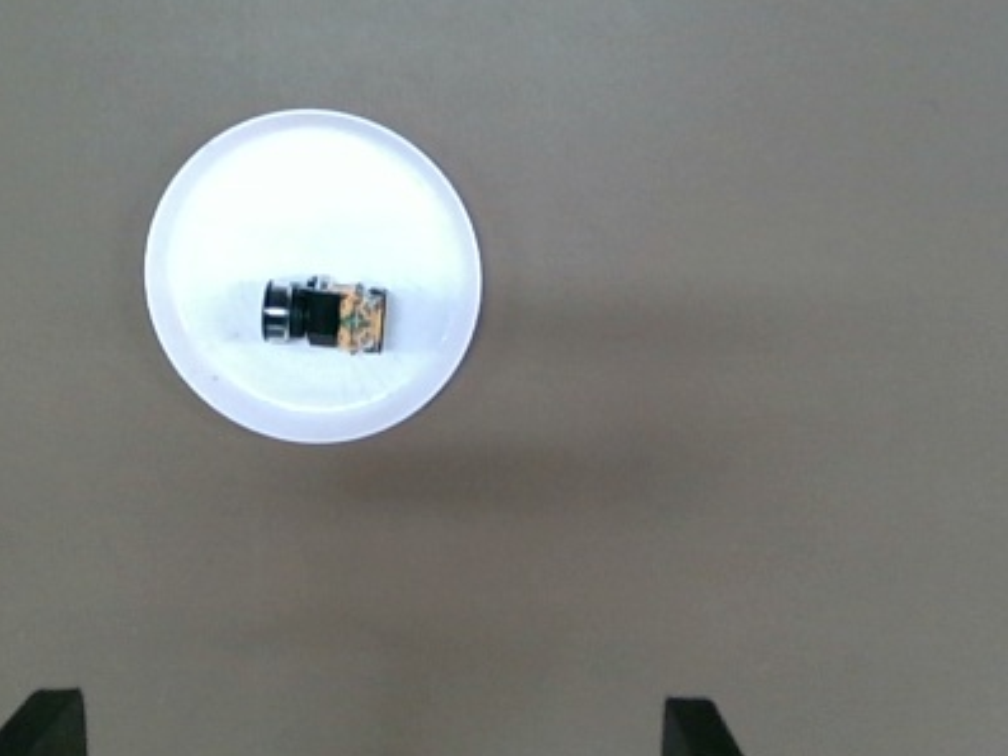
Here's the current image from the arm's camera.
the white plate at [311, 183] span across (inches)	7.3
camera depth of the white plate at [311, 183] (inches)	21.4
